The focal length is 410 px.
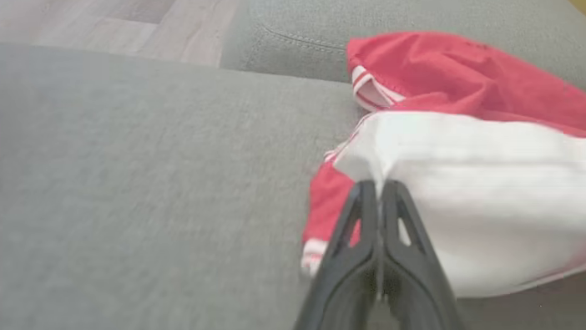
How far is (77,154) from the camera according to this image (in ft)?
0.730

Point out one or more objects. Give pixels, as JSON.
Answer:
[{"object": "white panel", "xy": [527, 191]}]

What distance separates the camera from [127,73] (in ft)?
0.949

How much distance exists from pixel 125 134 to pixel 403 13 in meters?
0.351

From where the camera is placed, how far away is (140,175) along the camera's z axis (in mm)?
214

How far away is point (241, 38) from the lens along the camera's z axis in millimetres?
474

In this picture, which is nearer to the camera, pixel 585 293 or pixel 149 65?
pixel 585 293

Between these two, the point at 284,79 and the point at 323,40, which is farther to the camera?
the point at 323,40

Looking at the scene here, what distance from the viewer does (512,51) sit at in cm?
44.2

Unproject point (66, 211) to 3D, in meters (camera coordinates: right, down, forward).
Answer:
(-0.095, 0.020, 0.195)

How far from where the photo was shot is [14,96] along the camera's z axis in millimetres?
259

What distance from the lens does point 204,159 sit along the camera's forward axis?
22.3cm

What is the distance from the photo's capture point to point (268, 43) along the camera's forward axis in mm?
446

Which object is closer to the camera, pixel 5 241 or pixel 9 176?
pixel 5 241

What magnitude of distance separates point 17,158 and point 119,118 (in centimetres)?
5.1

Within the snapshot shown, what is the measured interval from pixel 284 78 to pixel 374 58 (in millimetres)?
72

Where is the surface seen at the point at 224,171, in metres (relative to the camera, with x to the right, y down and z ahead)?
(-0.033, 0.003, 0.218)

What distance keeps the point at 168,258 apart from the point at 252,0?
39.7cm
